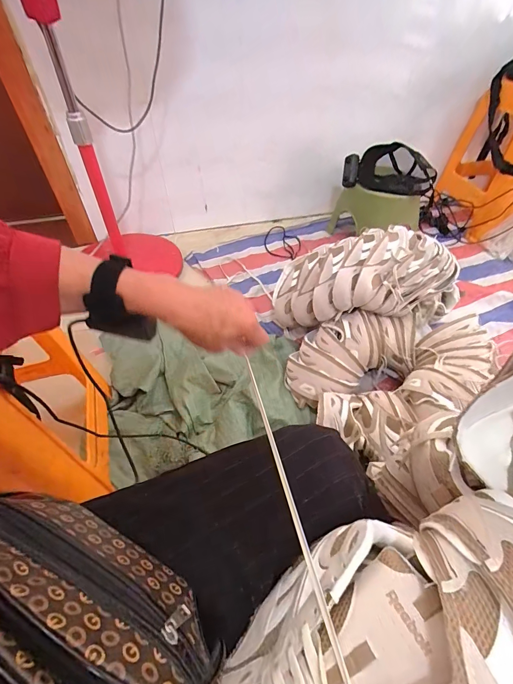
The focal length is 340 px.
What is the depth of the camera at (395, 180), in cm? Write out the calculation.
Edges: (344, 161), (436, 173)
True size: about 31.4 cm
Size in pixels = sqrt((436 - 344)^2 + (173 - 161)^2) = 93 px
Depth = focal length * true size / size in pixels = 340 * 31.4 / 93 = 114.8 cm
